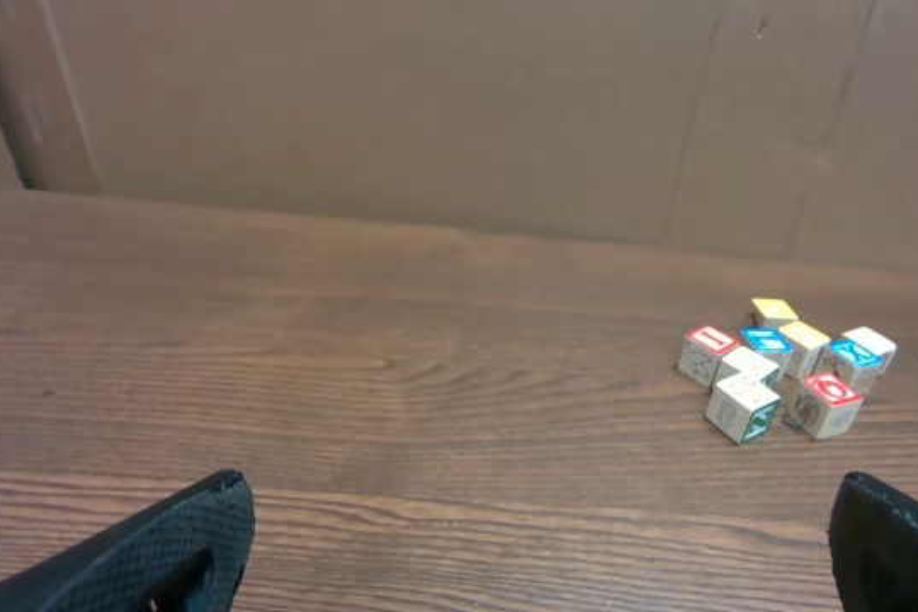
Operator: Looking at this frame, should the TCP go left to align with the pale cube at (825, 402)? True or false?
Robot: false
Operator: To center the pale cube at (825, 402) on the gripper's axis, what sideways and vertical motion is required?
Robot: 190 mm to the right, 141 mm down
